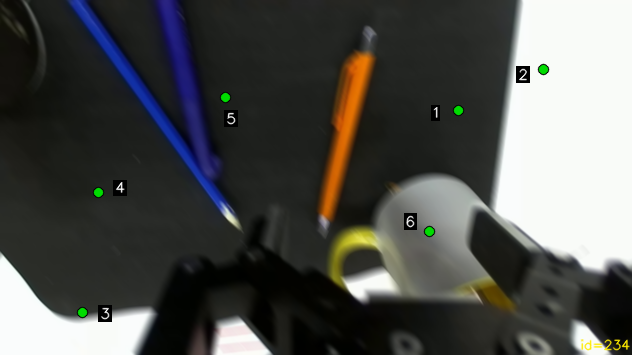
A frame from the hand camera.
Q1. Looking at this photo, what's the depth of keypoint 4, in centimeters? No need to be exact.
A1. Approx. 23 cm.

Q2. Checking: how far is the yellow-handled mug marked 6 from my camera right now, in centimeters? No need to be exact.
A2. Approx. 21 cm.

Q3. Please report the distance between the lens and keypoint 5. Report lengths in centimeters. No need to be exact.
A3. Approx. 20 cm.

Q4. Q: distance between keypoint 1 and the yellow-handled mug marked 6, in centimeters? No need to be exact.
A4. Approx. 8 cm.

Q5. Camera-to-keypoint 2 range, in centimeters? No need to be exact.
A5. Approx. 21 cm.

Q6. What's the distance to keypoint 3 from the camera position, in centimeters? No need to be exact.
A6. Approx. 29 cm.

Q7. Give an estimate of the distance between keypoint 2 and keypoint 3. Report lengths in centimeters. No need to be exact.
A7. Approx. 39 cm.

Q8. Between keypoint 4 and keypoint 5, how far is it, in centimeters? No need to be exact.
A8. Approx. 11 cm.

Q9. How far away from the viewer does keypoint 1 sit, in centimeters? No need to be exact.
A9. Approx. 22 cm.

